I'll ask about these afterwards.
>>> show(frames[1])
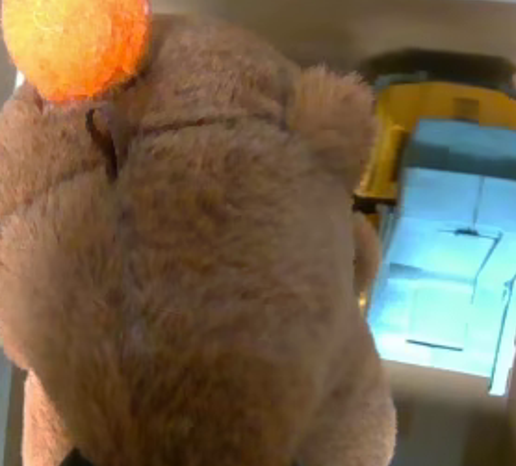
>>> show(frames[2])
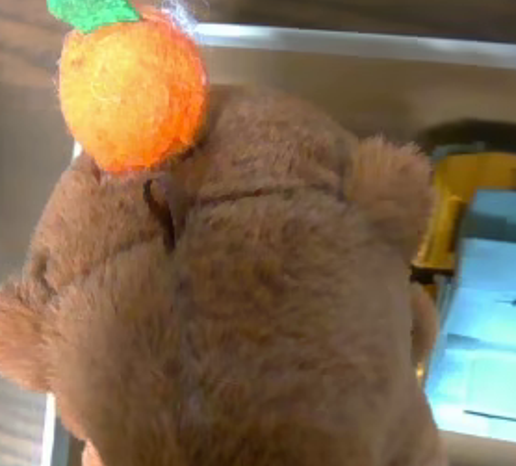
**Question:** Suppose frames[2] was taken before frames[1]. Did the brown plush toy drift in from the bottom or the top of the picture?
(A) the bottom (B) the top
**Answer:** (A) the bottom

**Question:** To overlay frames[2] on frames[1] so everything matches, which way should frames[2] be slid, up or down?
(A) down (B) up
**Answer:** (B) up

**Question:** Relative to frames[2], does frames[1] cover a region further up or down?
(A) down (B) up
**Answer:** (A) down

